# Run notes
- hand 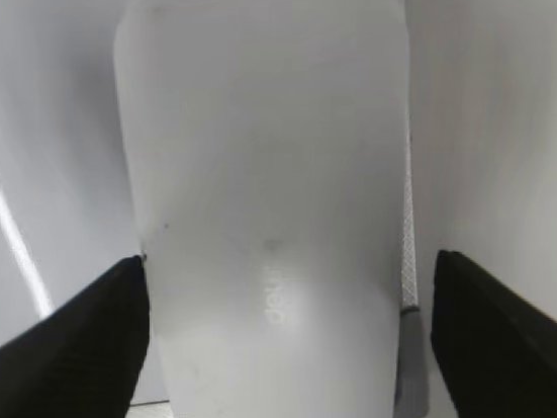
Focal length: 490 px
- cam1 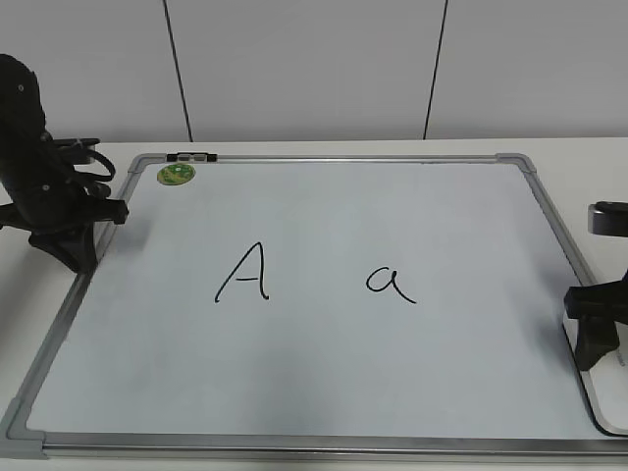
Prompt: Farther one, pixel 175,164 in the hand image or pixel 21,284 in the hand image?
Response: Pixel 21,284 in the hand image.

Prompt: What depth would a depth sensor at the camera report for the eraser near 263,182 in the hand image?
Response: ~11.3 cm.

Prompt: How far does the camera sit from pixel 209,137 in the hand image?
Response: ~10.9 cm.

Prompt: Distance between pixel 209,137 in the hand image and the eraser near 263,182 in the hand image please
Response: ~1.6 cm.

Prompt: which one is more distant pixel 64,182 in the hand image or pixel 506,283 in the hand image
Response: Pixel 506,283 in the hand image.

